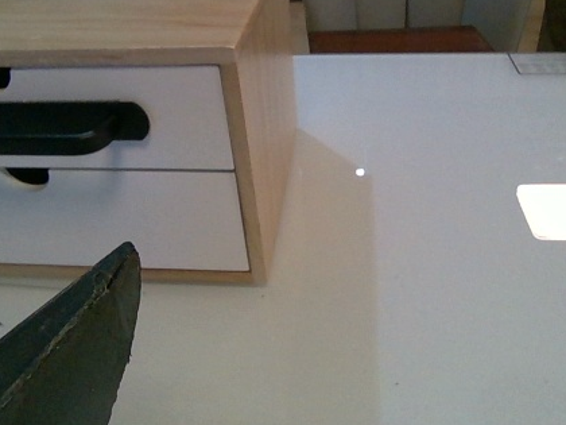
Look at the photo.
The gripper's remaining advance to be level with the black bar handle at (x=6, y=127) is 22.9 centimetres.
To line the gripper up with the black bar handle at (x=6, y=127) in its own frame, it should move 21.1 centimetres to the left and 9.6 centimetres down.
